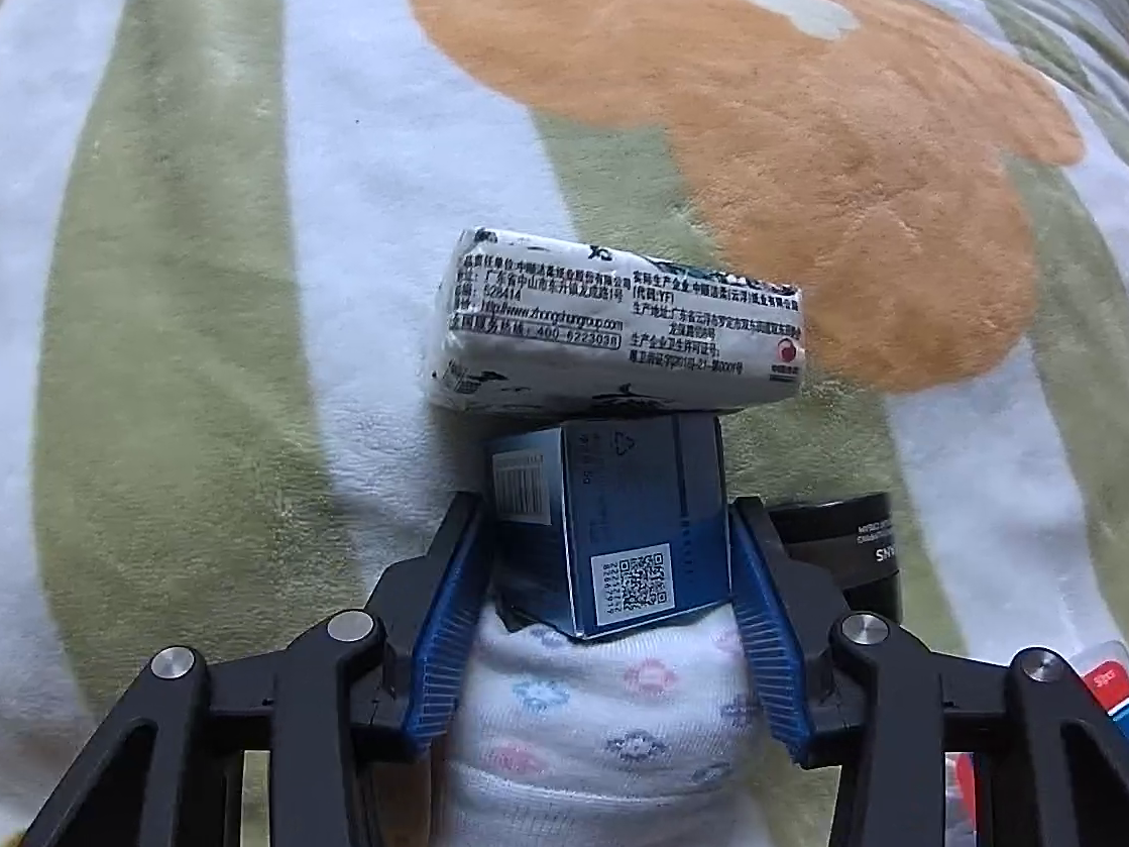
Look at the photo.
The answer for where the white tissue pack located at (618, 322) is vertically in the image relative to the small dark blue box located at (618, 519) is up.
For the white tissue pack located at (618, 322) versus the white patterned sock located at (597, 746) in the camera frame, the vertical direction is up.
